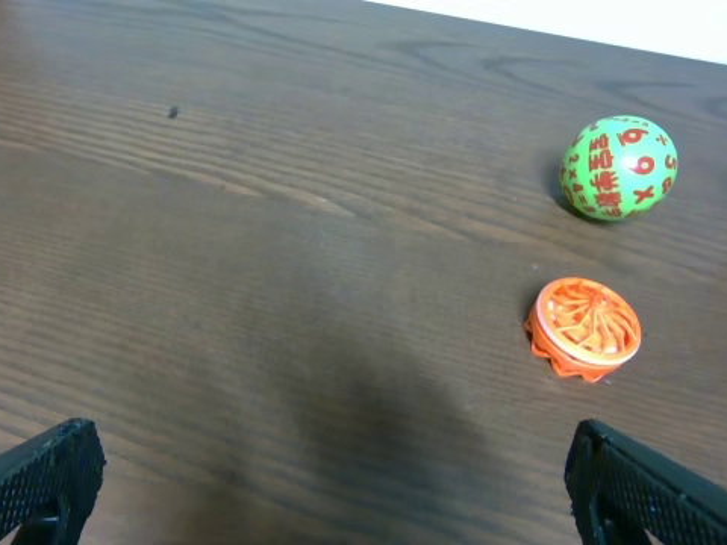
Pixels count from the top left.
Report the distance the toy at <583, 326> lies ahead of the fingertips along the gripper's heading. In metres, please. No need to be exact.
0.14

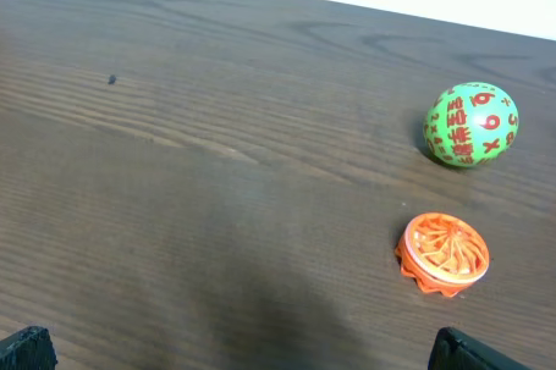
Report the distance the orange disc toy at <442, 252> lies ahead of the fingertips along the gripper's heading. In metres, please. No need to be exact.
0.14

